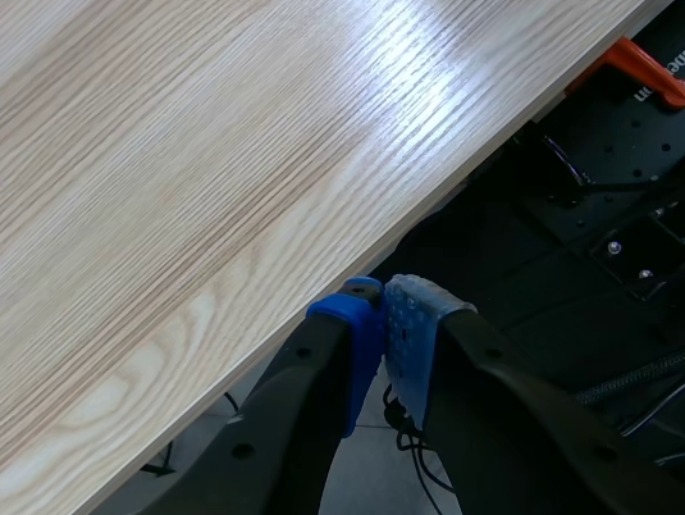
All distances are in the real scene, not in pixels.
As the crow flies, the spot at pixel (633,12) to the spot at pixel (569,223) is 21.9 cm.
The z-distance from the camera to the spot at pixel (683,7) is 42.2 cm.
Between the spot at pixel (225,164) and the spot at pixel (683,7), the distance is 42.2 cm.
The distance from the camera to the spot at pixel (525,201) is 41.2 cm.
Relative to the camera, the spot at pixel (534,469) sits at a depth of 6.9 cm.
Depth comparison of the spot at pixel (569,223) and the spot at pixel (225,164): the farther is the spot at pixel (569,223).
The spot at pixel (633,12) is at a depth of 20.2 cm.
